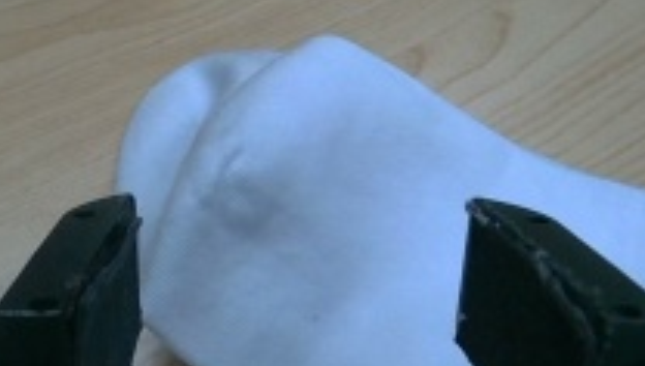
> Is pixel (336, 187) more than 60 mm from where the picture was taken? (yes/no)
Yes.
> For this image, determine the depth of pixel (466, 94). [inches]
7.5 in.
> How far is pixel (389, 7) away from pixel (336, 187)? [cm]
8.2 cm.
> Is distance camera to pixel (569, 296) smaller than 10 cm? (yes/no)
Yes.
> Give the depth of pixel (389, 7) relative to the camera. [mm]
206 mm.
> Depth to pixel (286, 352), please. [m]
0.136 m.
